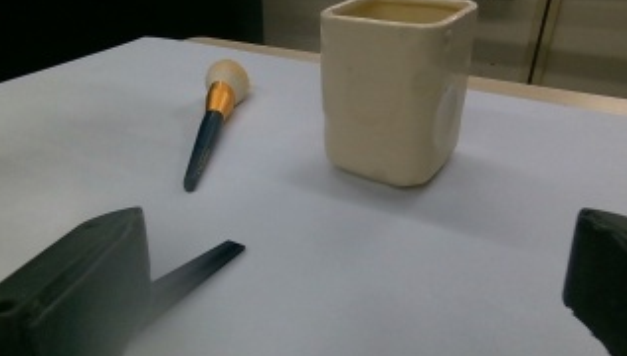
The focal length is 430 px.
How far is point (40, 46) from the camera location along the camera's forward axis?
1124mm

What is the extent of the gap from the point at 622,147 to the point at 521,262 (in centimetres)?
17.5

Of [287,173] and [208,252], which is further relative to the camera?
[287,173]

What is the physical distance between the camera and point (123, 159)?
0.35 meters

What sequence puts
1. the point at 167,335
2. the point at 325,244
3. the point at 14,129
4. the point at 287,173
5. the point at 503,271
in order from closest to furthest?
the point at 167,335
the point at 503,271
the point at 325,244
the point at 287,173
the point at 14,129

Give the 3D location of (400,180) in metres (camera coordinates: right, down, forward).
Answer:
(0.058, 0.002, 0.284)

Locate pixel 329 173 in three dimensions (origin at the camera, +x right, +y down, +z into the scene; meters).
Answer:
(0.012, -0.003, 0.316)

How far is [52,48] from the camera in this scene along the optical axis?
1147mm

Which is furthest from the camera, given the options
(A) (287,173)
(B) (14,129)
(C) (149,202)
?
(B) (14,129)

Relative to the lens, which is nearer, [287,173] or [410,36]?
[410,36]

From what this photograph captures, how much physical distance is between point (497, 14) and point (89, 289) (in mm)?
1541

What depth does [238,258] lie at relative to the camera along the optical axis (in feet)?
0.80

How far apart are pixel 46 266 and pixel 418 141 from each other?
0.23m

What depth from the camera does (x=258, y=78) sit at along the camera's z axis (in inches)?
19.56

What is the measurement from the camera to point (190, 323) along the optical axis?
20.5 centimetres

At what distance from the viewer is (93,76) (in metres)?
0.53

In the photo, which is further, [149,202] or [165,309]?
[149,202]

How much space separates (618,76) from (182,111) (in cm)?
138.4

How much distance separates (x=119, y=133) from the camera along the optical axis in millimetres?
389

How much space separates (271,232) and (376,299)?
0.261 ft

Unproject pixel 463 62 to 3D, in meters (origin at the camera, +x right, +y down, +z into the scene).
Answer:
(0.096, -0.073, 0.275)

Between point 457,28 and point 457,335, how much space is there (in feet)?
0.55

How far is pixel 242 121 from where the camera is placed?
39.9 centimetres
